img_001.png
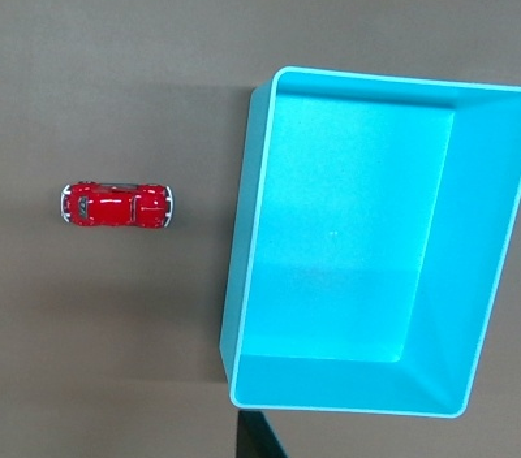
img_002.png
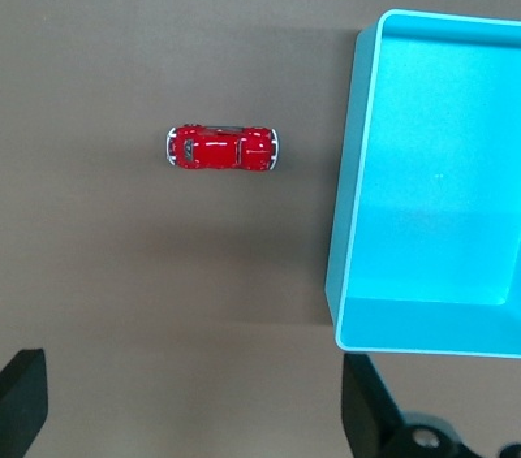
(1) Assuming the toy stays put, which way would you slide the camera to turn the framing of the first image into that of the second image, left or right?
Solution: left
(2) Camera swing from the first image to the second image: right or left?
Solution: left
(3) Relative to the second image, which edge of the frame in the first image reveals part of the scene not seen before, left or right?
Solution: right
